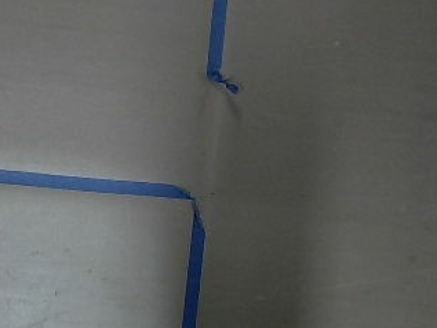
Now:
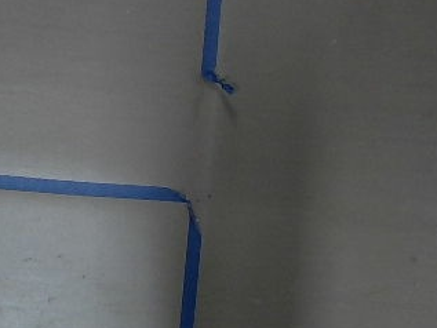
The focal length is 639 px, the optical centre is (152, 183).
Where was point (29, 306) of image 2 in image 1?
[36, 299]
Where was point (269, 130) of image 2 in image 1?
[272, 129]
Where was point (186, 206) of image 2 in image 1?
[191, 203]
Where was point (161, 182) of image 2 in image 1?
[167, 179]
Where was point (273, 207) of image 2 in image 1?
[275, 205]
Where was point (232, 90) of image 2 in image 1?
[236, 90]
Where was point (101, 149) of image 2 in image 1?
[108, 146]
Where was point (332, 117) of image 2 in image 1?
[334, 118]
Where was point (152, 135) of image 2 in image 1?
[158, 133]
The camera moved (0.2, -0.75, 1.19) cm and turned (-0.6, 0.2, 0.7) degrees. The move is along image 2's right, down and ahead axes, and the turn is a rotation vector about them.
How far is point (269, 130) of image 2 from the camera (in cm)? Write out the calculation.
Same point in image 1: (272, 129)
Lens distortion: small
With the camera's turn undone = (272, 129) rotated by (0.6, -0.2, -0.7) degrees = (269, 121)
Shift in y = 121 - 130 = -9 px, too small to triangulate
Depth by eye ≈ 45.5 cm
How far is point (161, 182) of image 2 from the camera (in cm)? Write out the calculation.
Same point in image 1: (167, 179)
Lens distortion: small
With the camera's turn undone = (167, 179) rotated by (0.6, -0.2, -0.7) degrees = (165, 172)
Shift in y = 172 - 182 = -10 px
Pixels from centre = 172 - 183 = -11 px
Depth = (focal length × move down - pixels from centre × move ahead) / shift = (639 × (-0.75) - (-11) × 1.19) / (-10) = (-479.25 - (-13.09)) / (-10) = -466.16 / (-10) = 46.6 cm
